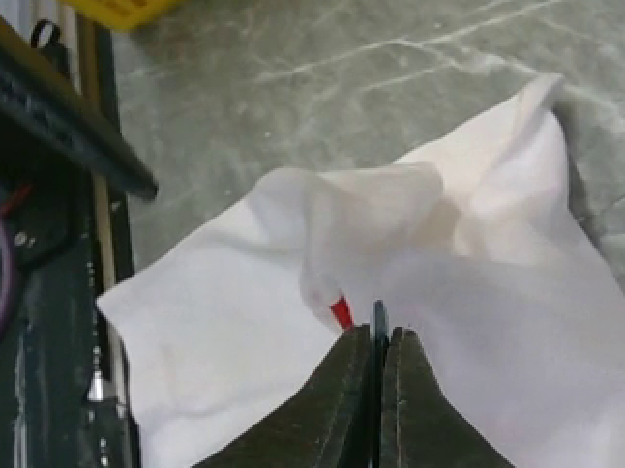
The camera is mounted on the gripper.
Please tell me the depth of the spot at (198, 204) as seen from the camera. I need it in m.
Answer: 0.504 m
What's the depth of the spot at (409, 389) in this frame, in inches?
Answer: 4.2 in
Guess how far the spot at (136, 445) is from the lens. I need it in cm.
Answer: 46.3 cm
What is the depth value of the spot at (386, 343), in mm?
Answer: 134 mm
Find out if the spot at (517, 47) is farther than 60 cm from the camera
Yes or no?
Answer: no
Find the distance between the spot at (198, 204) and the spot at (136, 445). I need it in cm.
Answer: 15.4 cm
